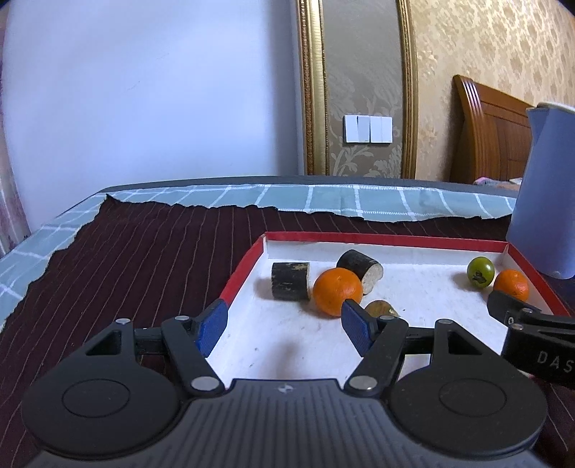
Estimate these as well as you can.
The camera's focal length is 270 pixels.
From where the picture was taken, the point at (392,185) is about 536 mm away.
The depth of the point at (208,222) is 417 mm.
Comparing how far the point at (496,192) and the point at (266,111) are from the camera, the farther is the point at (266,111).
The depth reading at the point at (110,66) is 655 mm.
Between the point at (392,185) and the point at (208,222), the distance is 380 mm.
